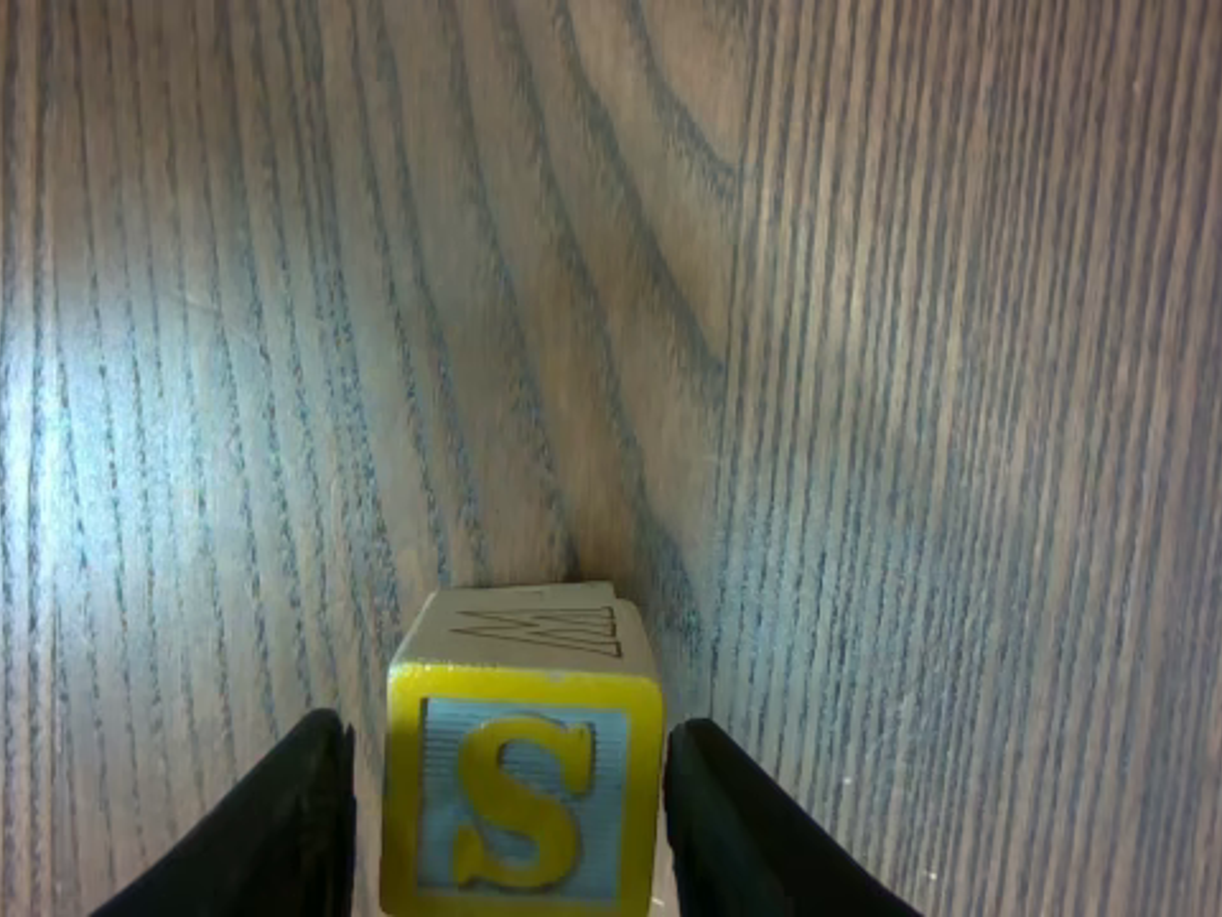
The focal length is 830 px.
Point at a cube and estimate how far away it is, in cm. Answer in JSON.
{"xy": [525, 699], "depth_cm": 8.4}
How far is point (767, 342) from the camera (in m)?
0.143
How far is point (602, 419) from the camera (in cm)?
14.5
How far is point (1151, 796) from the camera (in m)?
0.149
